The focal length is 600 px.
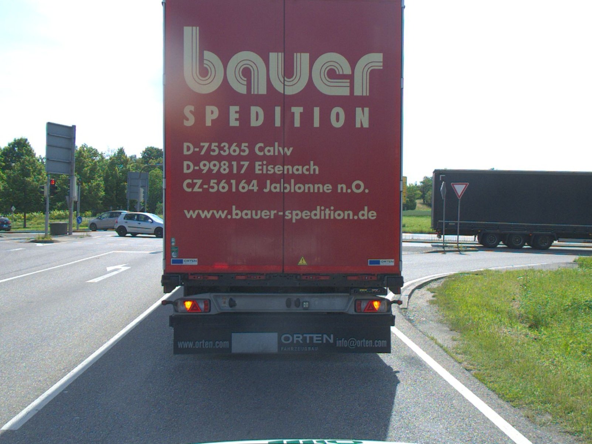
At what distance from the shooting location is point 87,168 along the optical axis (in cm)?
7617

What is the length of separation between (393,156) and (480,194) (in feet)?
89.9

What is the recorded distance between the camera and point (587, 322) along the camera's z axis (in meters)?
10.2

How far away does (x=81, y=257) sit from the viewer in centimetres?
2066

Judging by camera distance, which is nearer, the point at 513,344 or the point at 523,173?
the point at 513,344

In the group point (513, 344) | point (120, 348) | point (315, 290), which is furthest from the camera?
point (315, 290)

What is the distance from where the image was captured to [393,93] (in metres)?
6.31

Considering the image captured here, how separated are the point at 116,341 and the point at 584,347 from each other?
6152 mm

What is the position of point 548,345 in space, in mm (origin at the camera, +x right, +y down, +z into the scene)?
(3329, 1545, 7950)

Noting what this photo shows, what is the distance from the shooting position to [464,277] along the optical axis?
1631 centimetres

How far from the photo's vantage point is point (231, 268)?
629cm

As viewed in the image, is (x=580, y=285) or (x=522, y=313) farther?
(x=580, y=285)

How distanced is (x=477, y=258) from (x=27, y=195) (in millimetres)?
60518

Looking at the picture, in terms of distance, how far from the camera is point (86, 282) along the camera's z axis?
1332cm

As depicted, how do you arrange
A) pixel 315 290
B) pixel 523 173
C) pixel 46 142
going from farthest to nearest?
pixel 46 142, pixel 523 173, pixel 315 290

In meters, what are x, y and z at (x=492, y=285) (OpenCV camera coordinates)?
(4.92, 1.51, 15.09)

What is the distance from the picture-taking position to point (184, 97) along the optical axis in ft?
20.4

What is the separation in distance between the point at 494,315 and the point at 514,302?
3.79 metres

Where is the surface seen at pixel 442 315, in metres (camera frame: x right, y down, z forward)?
(2.48, 1.50, 10.17)

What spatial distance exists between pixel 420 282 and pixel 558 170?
20992 millimetres

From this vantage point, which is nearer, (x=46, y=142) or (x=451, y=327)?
(x=451, y=327)

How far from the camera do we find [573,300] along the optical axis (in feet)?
39.3

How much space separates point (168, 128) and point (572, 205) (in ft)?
98.3
